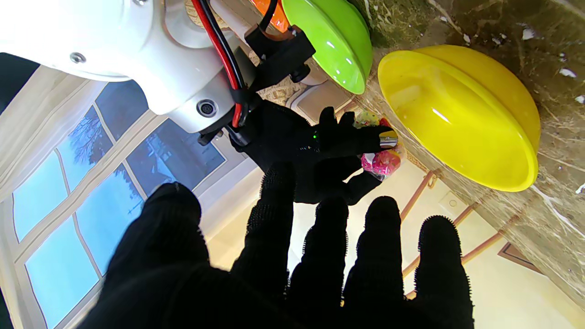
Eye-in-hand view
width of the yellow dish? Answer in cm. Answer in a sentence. From the image, the width of the yellow dish is estimated at 12 cm.
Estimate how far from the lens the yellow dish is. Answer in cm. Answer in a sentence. The camera's distance to the yellow dish comes out to 23 cm.
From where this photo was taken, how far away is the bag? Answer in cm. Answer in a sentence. The range from the camera to the bag is 20 cm.
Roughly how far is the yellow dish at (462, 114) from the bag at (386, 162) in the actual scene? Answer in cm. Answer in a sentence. The Euclidean distance from the yellow dish to the bag measures 10 cm.
